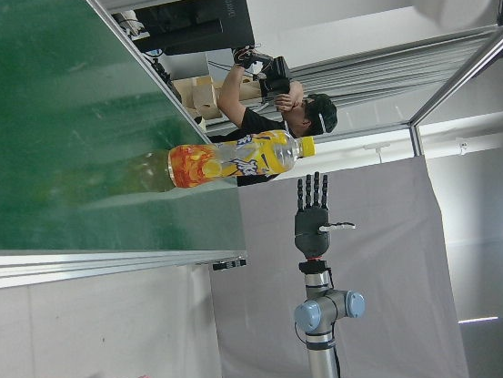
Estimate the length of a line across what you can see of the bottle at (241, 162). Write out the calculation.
Real span: about 5.7 cm
Edge pixels: (238, 140), (244, 175)
Apparent span = sqrt((244 - 238)^2 + (175 - 140)^2) = 36 px
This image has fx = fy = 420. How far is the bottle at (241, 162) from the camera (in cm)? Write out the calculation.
Depth = focal length * real span / apparent span = 420 * 5.7 / 36 = 66.5 cm
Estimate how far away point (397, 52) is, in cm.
261.3
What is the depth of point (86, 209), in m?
0.349
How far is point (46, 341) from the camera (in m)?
0.604
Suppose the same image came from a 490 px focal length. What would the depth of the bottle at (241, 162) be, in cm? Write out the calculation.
Depth = focal length * real span / apparent span = 490 * 5.7 / 36 = 77.6 cm
